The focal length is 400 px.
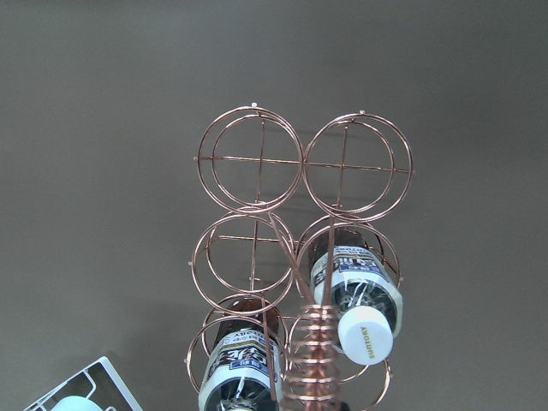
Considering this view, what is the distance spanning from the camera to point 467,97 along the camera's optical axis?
481 mm

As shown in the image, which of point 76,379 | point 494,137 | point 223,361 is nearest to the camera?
point 223,361

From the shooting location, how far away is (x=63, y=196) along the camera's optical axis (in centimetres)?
51.6

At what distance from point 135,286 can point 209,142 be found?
0.686ft

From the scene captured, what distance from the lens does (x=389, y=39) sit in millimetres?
482

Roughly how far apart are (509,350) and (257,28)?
1.665 ft

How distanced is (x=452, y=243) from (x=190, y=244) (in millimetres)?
328

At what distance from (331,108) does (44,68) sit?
37.0cm

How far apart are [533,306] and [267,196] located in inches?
13.99

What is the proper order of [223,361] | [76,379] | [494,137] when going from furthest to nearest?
[76,379]
[494,137]
[223,361]

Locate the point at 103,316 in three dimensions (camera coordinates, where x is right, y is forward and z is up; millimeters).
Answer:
(-224, 521, -142)

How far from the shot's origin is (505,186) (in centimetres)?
48.4

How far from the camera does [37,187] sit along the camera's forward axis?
1.695 feet

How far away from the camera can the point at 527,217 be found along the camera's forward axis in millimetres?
484

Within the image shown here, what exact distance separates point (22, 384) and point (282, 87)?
1.707ft

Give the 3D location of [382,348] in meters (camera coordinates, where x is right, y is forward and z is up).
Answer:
(0.073, 0.270, -0.096)

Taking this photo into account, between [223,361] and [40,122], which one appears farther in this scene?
[40,122]

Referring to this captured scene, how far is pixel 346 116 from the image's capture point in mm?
482

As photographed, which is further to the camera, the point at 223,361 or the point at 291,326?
the point at 291,326

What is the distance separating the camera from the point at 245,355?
336mm

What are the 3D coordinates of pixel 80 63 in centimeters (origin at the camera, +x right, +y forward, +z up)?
(-24.6, 50.5, 18.3)

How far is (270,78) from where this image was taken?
1.616ft
